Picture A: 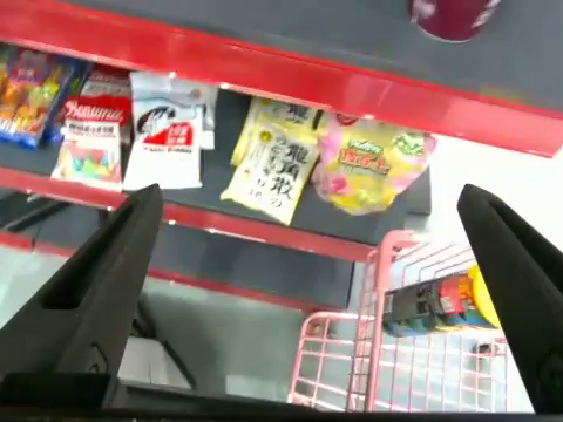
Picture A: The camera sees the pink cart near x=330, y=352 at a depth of 1060 mm.
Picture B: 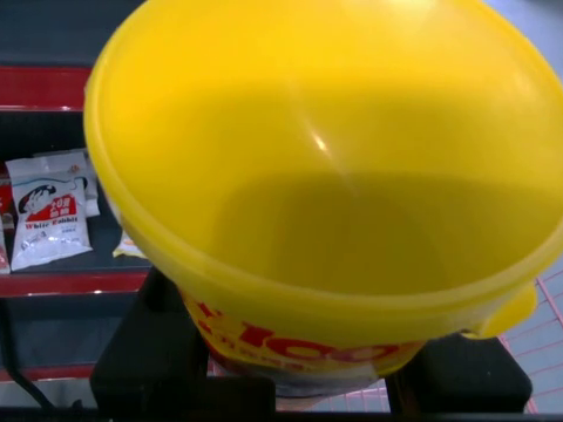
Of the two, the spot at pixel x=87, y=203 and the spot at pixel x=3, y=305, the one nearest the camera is the spot at pixel x=87, y=203.
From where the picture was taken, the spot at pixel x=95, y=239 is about 693 mm away.
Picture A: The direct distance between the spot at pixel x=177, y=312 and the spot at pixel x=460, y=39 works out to 1010 mm.
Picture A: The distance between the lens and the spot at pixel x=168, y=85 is 703 mm.
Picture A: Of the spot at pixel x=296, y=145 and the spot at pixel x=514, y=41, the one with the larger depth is the spot at pixel x=296, y=145.
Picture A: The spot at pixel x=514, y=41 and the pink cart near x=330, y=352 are 915 mm apart.
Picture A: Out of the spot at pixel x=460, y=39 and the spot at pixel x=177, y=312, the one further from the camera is the spot at pixel x=177, y=312.
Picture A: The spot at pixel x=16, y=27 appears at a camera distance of 318 mm.
